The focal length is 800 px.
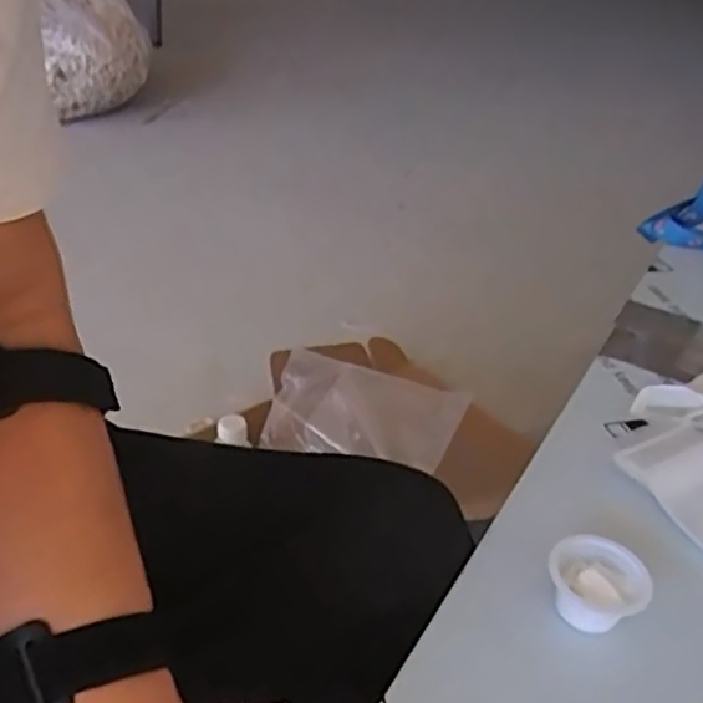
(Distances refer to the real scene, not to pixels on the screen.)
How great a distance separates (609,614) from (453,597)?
3.22 inches

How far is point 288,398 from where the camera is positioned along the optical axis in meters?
1.147

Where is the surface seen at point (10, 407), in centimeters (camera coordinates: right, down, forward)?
(-12.7, 2.1, 30.0)

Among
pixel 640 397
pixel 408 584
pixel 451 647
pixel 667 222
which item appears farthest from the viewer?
pixel 667 222

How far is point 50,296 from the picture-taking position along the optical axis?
1.044 ft

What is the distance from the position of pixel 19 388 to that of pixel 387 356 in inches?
42.25

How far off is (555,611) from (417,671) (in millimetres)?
93

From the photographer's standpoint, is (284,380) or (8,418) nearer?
(8,418)

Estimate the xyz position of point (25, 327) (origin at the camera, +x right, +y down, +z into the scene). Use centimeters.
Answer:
(-12.6, -0.9, 31.0)

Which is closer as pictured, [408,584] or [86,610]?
[86,610]

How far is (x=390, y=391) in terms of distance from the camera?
1.131 m

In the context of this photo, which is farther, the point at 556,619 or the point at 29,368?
the point at 556,619

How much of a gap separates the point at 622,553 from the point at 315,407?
2.367ft

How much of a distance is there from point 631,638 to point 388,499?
0.512 feet

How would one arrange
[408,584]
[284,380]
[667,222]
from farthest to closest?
1. [284,380]
2. [667,222]
3. [408,584]

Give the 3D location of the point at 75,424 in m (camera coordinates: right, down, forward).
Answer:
(-0.106, 0.028, 0.308)

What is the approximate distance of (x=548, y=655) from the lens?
41.6 cm

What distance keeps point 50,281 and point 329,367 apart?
0.847 metres

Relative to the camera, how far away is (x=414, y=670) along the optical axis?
39.6 cm

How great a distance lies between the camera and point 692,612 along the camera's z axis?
447mm

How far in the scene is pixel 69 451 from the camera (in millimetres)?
302

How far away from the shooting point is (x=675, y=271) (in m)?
0.841

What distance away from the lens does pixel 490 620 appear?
428 millimetres
